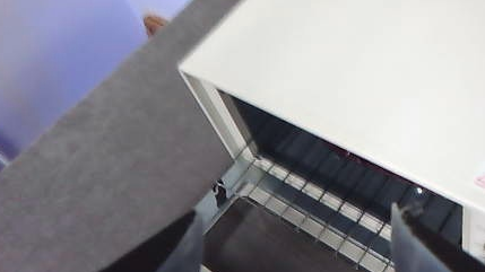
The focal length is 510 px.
[request] Give the horizontal offset in the image from the fingertips to the oven seen at (440, 93).
[reply] right by 0.104 m
[request] Tell me the along-axis distance from the gripper's tips to the oven seen at (440, 93).
[reply] 0.248 m
